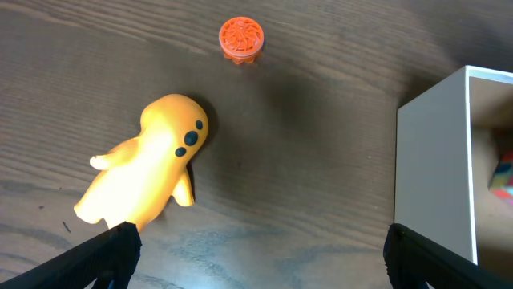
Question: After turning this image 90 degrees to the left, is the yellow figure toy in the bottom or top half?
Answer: Bottom

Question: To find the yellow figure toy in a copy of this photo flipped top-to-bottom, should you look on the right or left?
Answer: Left

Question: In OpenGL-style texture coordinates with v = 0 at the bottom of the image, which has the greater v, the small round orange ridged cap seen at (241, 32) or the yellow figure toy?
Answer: The small round orange ridged cap

